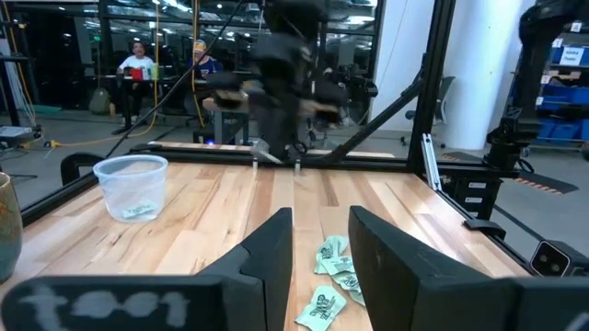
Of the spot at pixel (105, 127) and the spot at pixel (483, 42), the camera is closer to the spot at pixel (483, 42).
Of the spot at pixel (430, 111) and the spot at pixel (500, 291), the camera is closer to the spot at pixel (500, 291).
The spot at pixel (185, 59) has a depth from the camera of 396 cm.
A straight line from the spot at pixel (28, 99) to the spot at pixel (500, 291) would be 489 cm long.
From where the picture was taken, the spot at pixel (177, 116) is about 431 cm away.
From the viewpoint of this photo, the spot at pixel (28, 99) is 358 cm away.
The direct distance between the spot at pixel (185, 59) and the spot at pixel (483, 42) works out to 370 cm.
